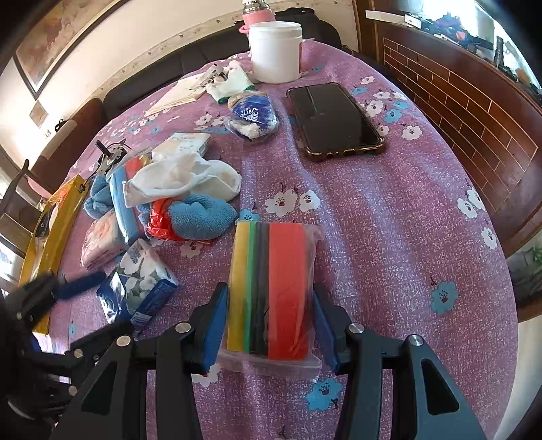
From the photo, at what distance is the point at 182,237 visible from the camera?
14.9cm

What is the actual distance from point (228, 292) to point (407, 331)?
112mm

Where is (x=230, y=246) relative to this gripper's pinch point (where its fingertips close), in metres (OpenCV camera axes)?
(-0.029, -0.027, 0.024)

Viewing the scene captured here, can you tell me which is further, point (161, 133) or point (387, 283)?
point (161, 133)

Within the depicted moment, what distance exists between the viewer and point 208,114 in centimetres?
27.3

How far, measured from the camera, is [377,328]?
102 mm

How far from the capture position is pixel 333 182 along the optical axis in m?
0.159

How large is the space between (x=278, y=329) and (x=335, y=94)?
10.55 inches

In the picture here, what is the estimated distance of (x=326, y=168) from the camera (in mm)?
168

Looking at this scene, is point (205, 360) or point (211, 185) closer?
point (205, 360)

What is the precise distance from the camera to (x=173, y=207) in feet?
0.463

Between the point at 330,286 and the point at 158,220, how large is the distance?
0.129m

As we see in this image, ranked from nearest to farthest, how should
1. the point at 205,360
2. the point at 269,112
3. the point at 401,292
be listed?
the point at 205,360
the point at 401,292
the point at 269,112

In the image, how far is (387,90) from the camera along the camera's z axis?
0.177m

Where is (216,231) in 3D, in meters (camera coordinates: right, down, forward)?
(-0.038, -0.001, 0.152)

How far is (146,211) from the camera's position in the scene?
148 millimetres

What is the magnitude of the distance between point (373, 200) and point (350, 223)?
28 mm

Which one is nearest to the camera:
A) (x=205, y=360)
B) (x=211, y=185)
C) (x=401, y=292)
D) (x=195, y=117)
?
(x=205, y=360)

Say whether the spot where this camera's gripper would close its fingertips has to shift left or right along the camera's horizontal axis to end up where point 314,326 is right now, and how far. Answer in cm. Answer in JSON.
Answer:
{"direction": "right", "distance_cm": 2.4}

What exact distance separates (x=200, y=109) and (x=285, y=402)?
39.5 centimetres

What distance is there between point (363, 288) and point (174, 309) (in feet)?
0.441

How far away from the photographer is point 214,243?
15.9 centimetres

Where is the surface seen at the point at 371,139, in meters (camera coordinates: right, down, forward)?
(0.097, -0.088, 0.163)

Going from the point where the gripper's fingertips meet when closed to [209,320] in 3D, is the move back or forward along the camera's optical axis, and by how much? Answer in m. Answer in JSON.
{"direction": "back", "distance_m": 0.046}

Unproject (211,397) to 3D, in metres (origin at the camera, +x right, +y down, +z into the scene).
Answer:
(-0.036, 0.107, 0.101)

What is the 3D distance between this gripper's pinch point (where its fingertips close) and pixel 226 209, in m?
0.068

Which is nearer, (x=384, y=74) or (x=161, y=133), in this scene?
(x=161, y=133)
